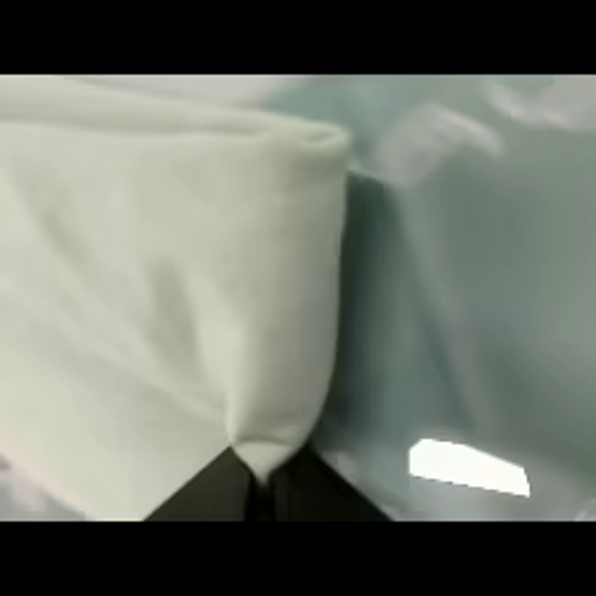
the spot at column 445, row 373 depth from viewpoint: 13.6 centimeters
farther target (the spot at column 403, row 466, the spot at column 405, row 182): the spot at column 403, row 466
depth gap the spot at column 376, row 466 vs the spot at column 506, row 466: 3.1 centimeters
